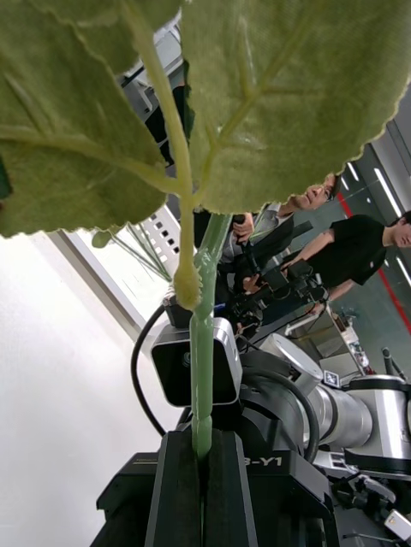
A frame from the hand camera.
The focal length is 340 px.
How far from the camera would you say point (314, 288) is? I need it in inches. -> Around 44.8 inches.
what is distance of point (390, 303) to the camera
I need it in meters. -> The depth is 4.215 meters.
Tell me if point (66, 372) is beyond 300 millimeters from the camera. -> yes
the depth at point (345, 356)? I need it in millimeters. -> About 4642 millimeters from the camera.
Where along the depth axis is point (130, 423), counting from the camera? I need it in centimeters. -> Approximately 51.8 centimeters.
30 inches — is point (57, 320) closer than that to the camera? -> yes
